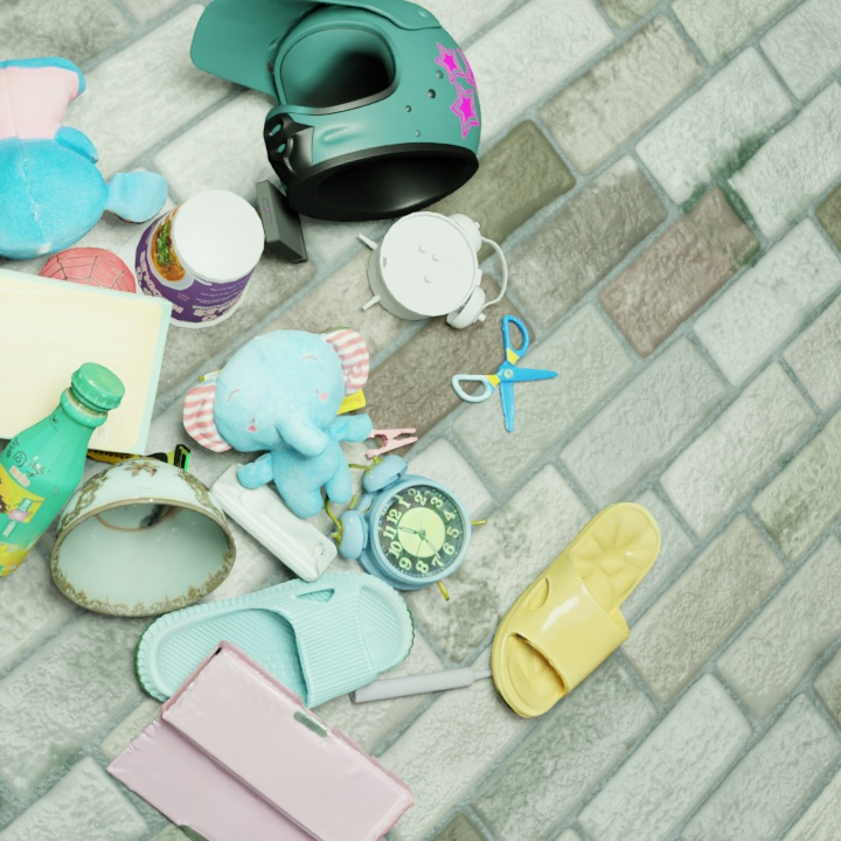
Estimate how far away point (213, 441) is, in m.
1.040
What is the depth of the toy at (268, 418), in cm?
98.6
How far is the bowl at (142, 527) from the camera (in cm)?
95.4
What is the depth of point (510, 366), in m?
1.131
